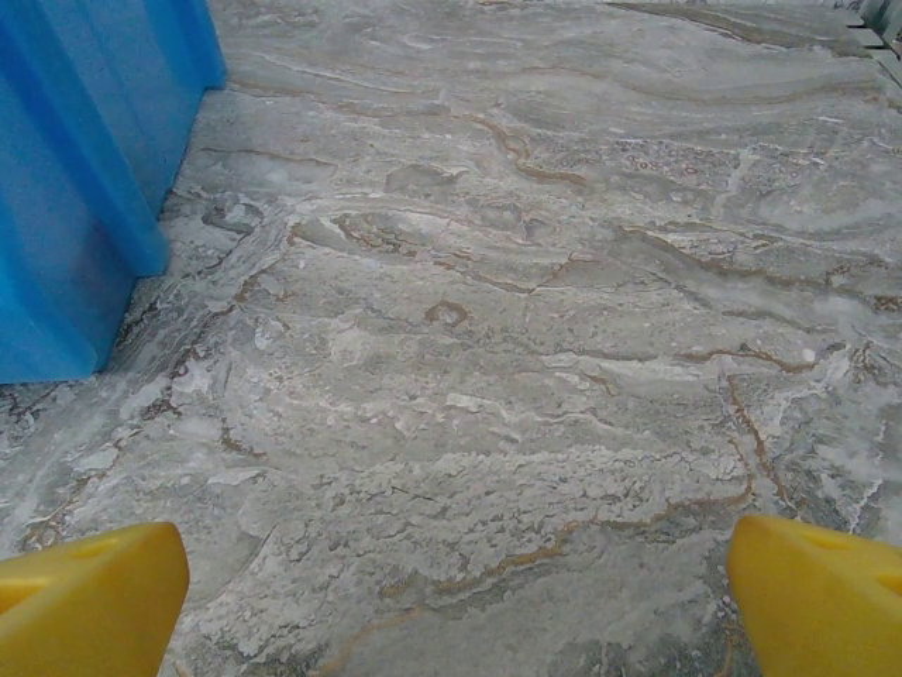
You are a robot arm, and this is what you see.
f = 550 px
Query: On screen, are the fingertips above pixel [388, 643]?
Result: Yes.
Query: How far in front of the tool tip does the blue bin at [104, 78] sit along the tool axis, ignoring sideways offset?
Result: About 13.3 cm along the axis.
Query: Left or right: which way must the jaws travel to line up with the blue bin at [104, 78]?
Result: Confirmed: left.
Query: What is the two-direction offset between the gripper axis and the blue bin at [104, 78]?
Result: It's 11.7 cm to the left and 7.3 cm up in the gripper's frame.
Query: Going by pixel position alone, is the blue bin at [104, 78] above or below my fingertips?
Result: In the photo, the blue bin at [104, 78] is above the fingertips.
